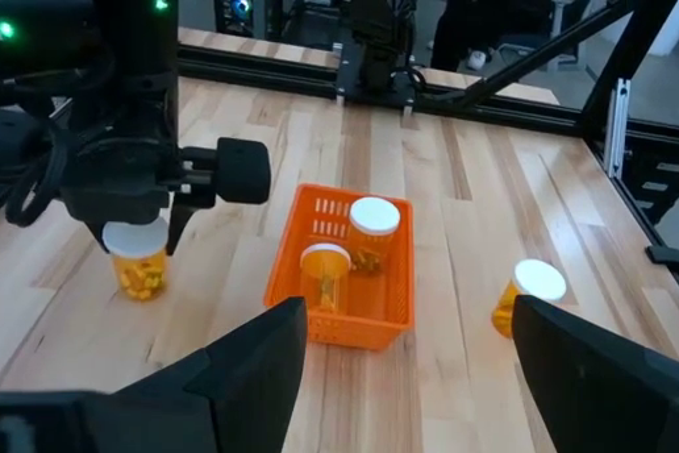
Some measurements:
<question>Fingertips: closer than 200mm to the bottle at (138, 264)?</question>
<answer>No.</answer>
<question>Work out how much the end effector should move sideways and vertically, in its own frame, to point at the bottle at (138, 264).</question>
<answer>188mm left, then 70mm down.</answer>
